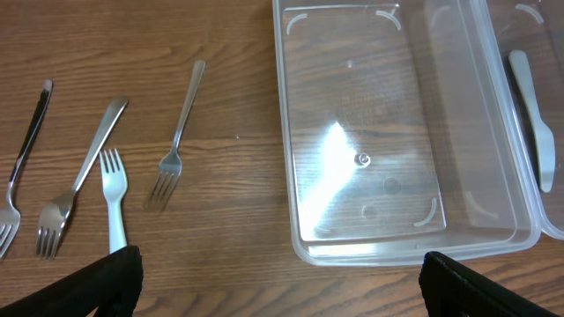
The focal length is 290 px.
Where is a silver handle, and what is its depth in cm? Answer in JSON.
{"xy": [120, 101], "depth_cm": 32.6}
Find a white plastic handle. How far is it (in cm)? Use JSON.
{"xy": [517, 56], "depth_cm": 35.2}
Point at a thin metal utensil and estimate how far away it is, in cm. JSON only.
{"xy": [171, 163], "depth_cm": 31.1}
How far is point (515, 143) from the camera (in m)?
0.224
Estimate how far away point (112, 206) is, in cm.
29.4
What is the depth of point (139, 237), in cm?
29.1
